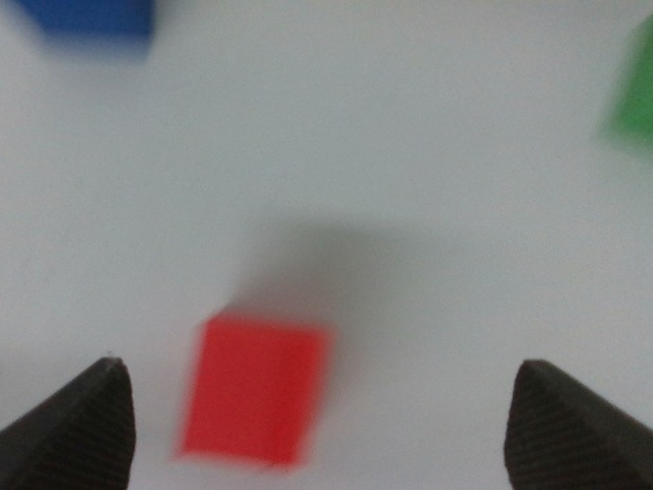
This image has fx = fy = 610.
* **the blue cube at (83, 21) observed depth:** 25.7 cm
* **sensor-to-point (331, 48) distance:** 28.8 cm
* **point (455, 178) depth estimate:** 29.0 cm
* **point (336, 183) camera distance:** 28.8 cm
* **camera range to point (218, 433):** 23.4 cm
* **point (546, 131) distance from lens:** 29.2 cm
